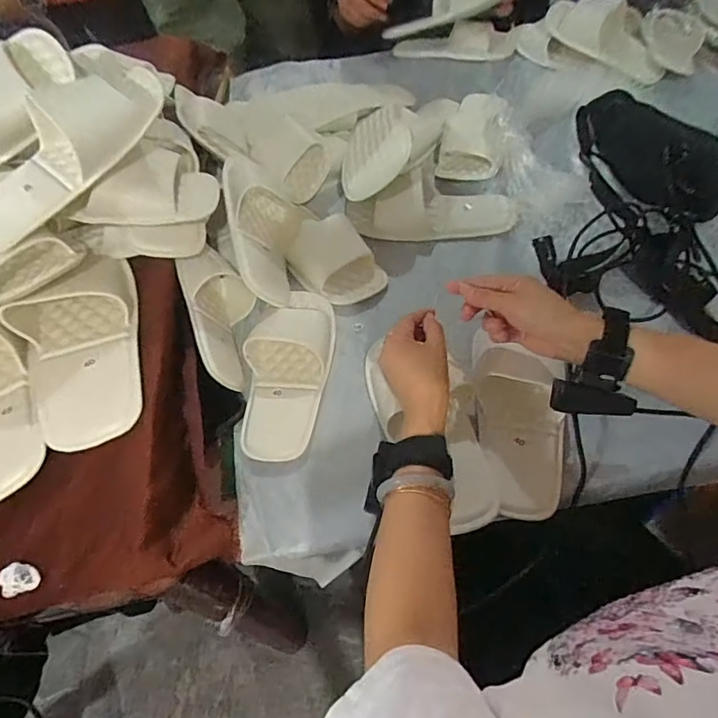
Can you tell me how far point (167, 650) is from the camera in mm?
1060

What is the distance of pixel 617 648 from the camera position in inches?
9.05

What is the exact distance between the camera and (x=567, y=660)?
246 millimetres

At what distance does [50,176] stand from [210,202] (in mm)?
154

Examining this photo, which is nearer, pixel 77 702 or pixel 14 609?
pixel 14 609

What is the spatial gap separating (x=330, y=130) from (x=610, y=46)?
0.534 meters

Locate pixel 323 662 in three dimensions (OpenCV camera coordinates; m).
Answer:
(-0.072, 0.611, 1.003)

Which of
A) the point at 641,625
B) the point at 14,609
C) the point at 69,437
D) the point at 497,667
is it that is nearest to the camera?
the point at 641,625

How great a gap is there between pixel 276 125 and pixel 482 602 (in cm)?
73.8

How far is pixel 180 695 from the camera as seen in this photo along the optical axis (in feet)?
3.307

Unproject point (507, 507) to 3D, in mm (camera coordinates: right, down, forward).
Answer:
(142, 142, 476)

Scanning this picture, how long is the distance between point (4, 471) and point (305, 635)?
766 mm

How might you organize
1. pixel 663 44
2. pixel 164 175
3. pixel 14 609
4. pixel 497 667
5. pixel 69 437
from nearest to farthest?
pixel 14 609 < pixel 69 437 < pixel 497 667 < pixel 164 175 < pixel 663 44

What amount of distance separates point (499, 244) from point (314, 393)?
33.9cm

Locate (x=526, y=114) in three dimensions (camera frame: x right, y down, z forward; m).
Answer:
(0.265, -0.389, 0.791)

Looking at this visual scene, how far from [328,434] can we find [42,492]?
0.266 metres

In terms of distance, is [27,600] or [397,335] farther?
[397,335]

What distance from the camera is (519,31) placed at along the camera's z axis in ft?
3.172

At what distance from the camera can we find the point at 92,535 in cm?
39.8

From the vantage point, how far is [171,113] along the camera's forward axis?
76.2 cm

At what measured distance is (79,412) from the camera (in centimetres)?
45.1

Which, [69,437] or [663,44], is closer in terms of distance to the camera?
[69,437]

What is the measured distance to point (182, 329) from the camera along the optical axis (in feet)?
1.775
